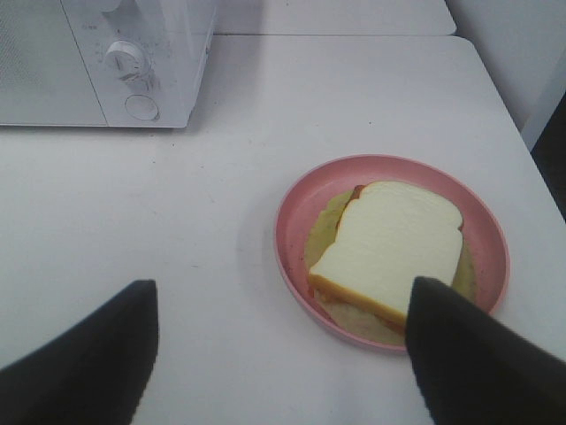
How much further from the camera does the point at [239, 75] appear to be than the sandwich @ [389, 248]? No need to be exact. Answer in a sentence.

Depth difference is 0.25 m.

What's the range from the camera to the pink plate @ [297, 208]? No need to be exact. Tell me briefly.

Roughly 0.44 m from the viewpoint.

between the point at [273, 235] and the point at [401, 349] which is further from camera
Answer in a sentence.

It would be the point at [273, 235].

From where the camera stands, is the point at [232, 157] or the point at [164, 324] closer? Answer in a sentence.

I'd say the point at [164, 324].

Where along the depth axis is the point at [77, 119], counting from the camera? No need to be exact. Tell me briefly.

About 0.52 m from the camera.

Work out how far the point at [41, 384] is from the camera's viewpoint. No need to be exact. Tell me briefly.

0.07 m, roughly.

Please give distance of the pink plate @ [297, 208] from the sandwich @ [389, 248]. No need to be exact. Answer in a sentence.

The distance is about 0.11 m.

